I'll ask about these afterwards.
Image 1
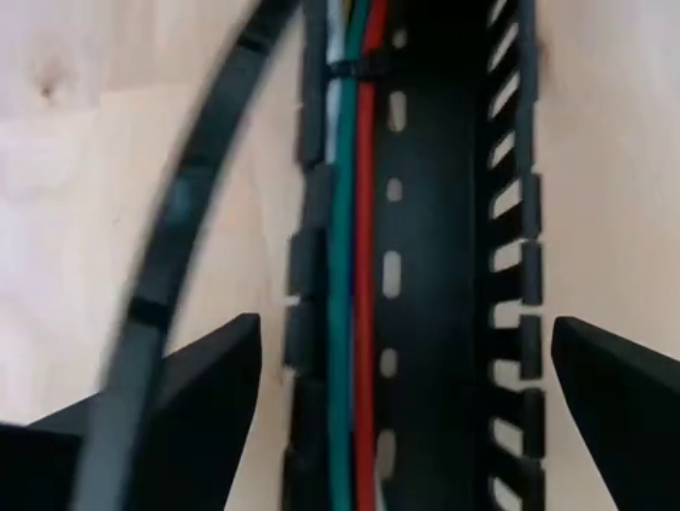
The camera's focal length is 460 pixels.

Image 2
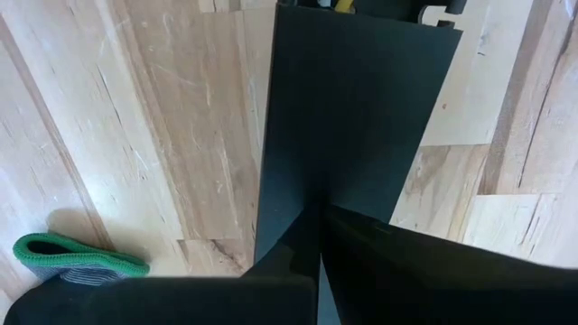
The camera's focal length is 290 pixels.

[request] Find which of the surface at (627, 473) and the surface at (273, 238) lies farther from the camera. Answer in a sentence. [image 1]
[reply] For the surface at (627, 473) versus the surface at (273, 238), the deeper object is the surface at (273, 238).
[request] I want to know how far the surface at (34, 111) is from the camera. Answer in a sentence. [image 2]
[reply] Along the camera's viewing axis, the surface at (34, 111) is 14.9 centimetres out.
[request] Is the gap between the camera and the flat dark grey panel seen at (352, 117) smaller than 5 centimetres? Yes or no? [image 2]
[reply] No.
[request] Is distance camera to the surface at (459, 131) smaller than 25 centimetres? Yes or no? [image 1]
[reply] Yes.
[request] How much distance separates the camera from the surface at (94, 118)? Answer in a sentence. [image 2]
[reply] The distance from the camera to the surface at (94, 118) is 14.9 centimetres.
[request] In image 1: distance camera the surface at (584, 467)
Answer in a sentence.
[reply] The distance between the lens and the surface at (584, 467) is 12.0 centimetres.
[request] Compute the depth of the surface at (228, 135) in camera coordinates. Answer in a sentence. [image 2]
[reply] The distance between the lens and the surface at (228, 135) is 15.0 centimetres.
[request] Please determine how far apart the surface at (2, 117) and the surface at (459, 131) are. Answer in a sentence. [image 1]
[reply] distance from the surface at (2, 117) to the surface at (459, 131) is roughly 13.5 centimetres
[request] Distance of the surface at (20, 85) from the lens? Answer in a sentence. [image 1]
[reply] The camera depth at the surface at (20, 85) is 14.5 centimetres.
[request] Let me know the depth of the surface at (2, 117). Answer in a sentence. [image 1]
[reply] By my estimate, the surface at (2, 117) is 14.3 centimetres from the camera.
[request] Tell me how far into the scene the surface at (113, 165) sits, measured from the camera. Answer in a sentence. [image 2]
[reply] Looking through the camera, the surface at (113, 165) is about 16.2 centimetres away.
